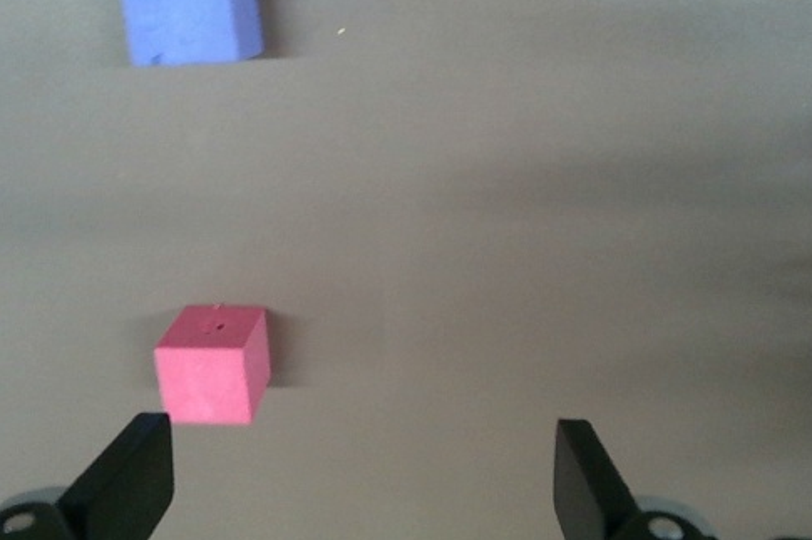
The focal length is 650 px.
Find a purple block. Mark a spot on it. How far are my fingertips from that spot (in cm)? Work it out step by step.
Where the fingertips would meet: at (364, 454), depth ~ 16.4 cm
Purple block: at (190, 2), depth ~ 35.4 cm
Ahead = object depth - fingertip depth = 35.4 - 16.4 = 19.0 cm
Right of the fingertips ~ -10.8 cm
Down from the fingertips ~ -17.6 cm
Total distance = sqrt(ahead**2 + right**2 + down**2) = sqrt(19.0**2 + (-10.8)**2 + (-17.6)**2) = 28.1 cm
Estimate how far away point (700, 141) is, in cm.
42.6
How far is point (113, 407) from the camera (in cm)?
51.1
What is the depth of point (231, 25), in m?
0.357
